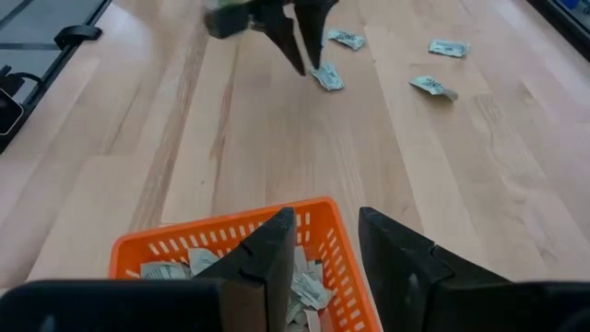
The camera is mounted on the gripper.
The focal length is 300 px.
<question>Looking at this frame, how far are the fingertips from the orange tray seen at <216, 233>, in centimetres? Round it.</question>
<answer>roughly 13 cm</answer>
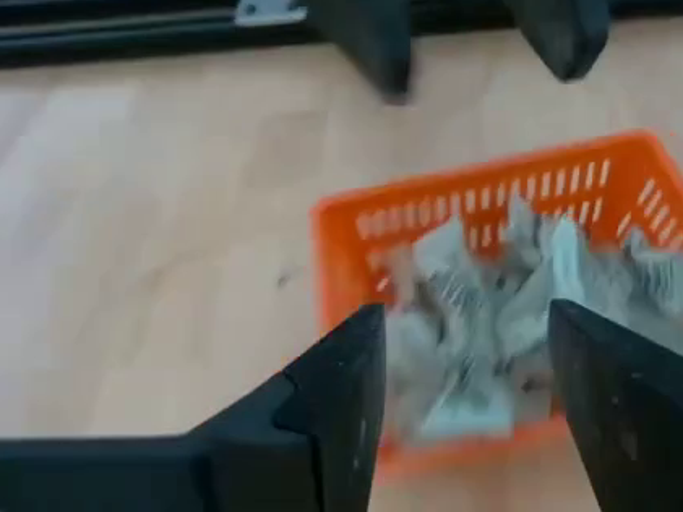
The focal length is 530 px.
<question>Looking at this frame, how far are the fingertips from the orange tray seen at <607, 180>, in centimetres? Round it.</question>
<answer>roughly 15 cm</answer>
